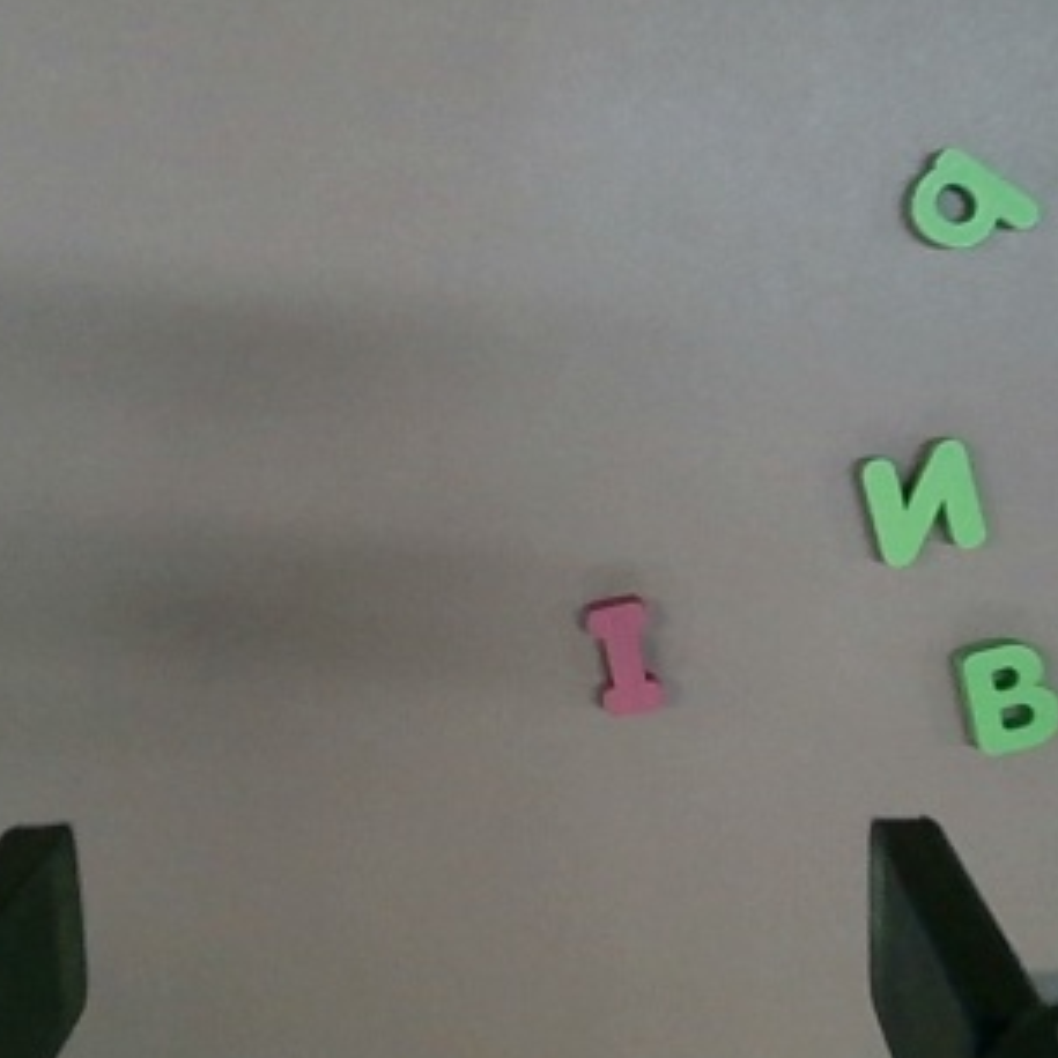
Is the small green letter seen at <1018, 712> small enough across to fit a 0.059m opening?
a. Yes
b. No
a. Yes
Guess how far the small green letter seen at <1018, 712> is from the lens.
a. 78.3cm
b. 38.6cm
b. 38.6cm
